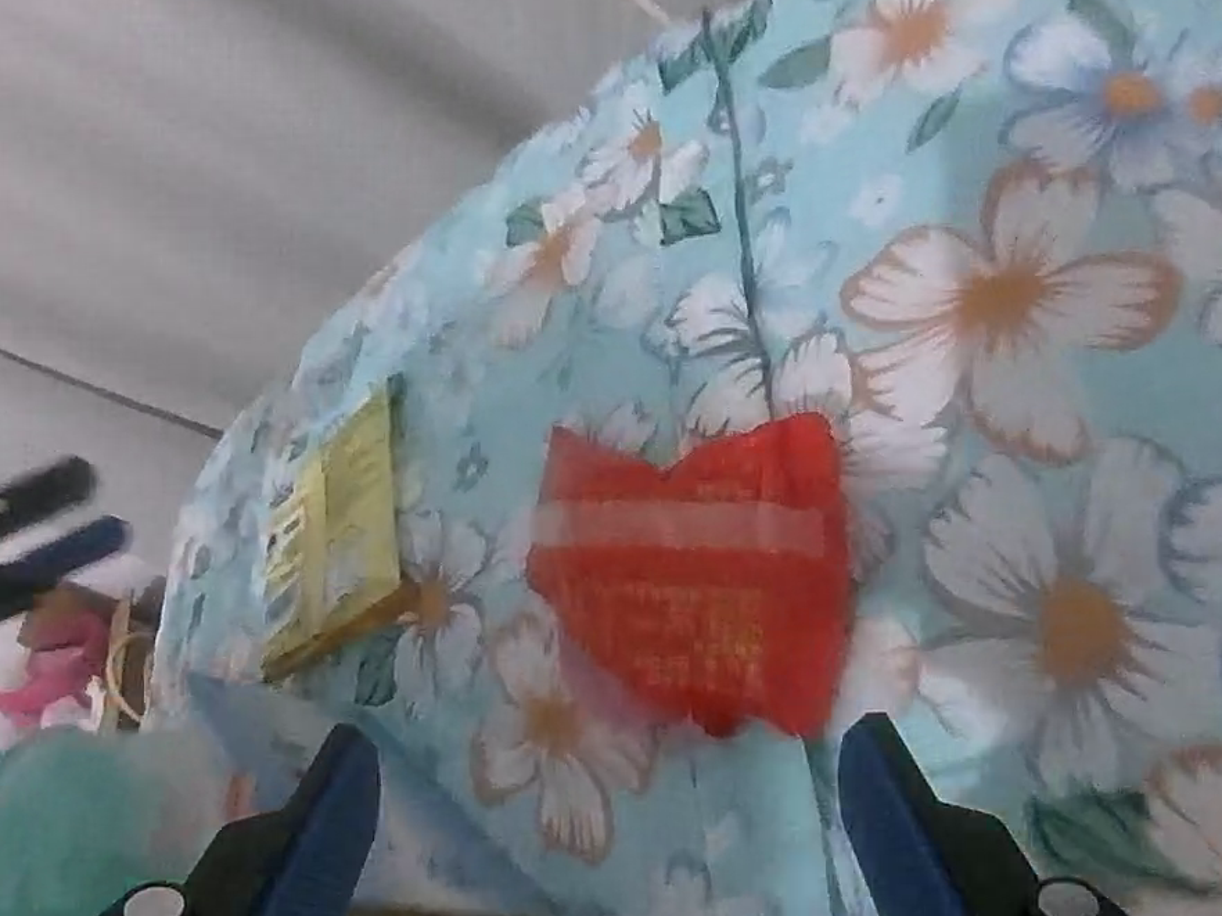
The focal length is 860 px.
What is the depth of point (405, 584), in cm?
28.1
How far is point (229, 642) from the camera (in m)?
0.406
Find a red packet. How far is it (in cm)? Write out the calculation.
Position in the image: (697, 582)
Opposite edges: (683, 458), (694, 721)
Size in pixels = √((694 − 683)² + (721 − 458)²) = 263 px
Real size ≈ 5.6 cm
Distance = focal length × real size / size in pixels = 860 × 5.6 / 263 = 18.3 cm
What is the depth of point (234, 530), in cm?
44.7
